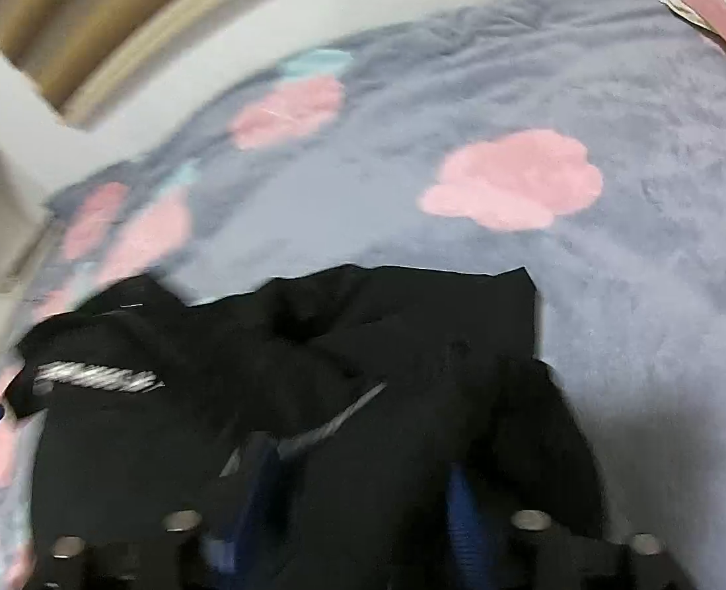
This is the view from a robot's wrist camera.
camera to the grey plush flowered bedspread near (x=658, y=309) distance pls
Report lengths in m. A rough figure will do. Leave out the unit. 0.20
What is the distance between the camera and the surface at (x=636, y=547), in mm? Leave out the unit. 60
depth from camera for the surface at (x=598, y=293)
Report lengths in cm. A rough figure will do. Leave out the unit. 22
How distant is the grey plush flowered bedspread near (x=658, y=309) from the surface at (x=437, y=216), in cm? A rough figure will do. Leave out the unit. 18
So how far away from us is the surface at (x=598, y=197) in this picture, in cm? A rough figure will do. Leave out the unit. 26
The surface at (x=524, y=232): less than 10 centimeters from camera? No
